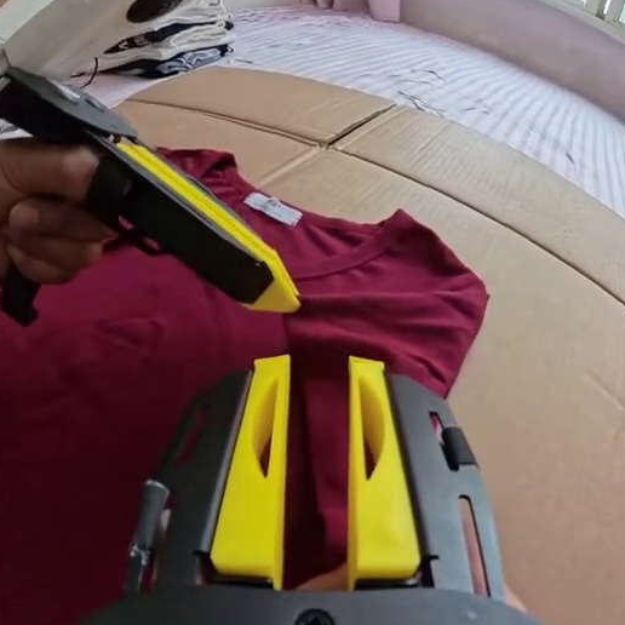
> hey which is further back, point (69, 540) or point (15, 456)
For point (69, 540) versus point (15, 456), the deeper object is point (15, 456).
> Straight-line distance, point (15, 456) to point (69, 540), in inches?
As the crow flies, point (15, 456) to point (69, 540) is 4.6 inches.
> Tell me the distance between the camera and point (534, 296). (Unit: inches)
The distance from the camera to point (534, 296) is 16.9 inches.
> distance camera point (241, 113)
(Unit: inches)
The scene depth at point (241, 113) is 29.0 inches.
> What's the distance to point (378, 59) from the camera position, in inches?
The picture puts point (378, 59) at a depth of 49.7 inches.
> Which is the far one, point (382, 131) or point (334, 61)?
Of point (382, 131) and point (334, 61), the camera is farther from point (334, 61).
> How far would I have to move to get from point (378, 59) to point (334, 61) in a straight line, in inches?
The 3D distance between point (378, 59) and point (334, 61) comes to 9.0 inches.
